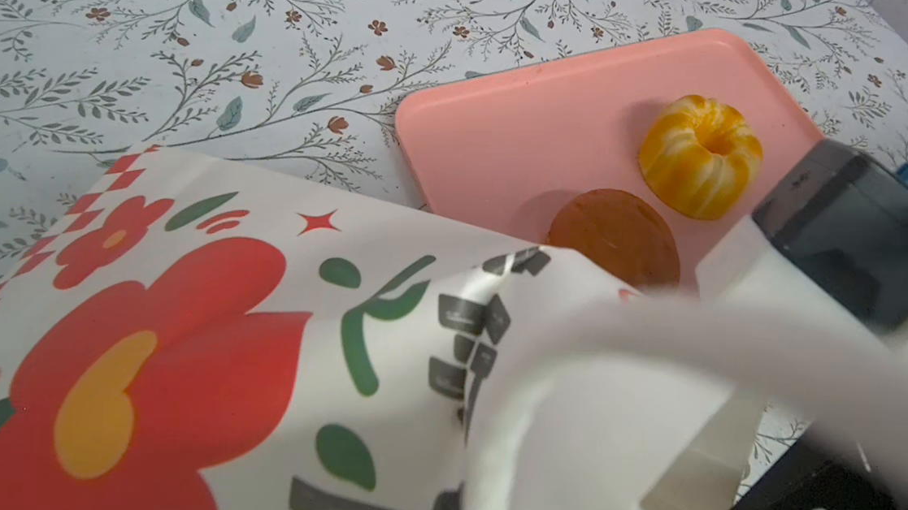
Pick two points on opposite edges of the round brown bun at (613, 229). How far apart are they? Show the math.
Physical size ≈ 8.2 cm
Edges: (565, 205), (678, 263)
Size in pixels = √((678 - 565)² + (263 - 205)²) = 127 px
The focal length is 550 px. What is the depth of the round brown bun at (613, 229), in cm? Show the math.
Depth = focal length × physical size / size in pixels = 550 × 8.2 / 127 = 35.5 cm
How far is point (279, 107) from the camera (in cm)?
41.2
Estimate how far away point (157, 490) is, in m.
0.12
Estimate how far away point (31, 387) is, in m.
0.15
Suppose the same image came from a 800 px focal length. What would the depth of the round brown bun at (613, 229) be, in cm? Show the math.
Depth = focal length × physical size / size in pixels = 800 × 8.2 / 127 = 51.7 cm
